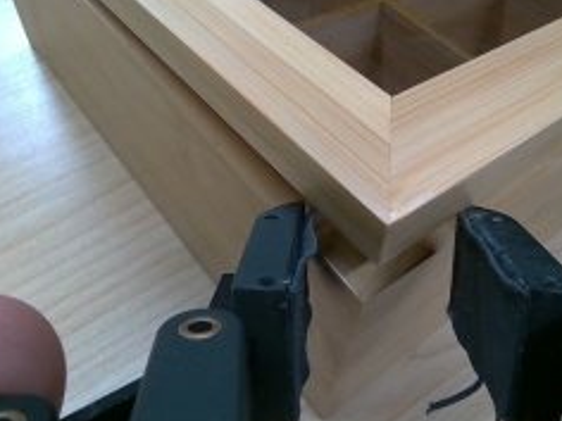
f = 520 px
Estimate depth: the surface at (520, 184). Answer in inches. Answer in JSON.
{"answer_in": 4.3}
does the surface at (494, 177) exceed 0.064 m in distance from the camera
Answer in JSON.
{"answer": true}
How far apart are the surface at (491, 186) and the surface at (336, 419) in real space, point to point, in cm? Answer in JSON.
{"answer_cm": 9.7}
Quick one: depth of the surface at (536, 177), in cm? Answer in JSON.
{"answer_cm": 11.7}
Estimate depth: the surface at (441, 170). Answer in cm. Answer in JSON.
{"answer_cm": 8.5}
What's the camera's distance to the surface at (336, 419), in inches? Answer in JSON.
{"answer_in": 6.2}
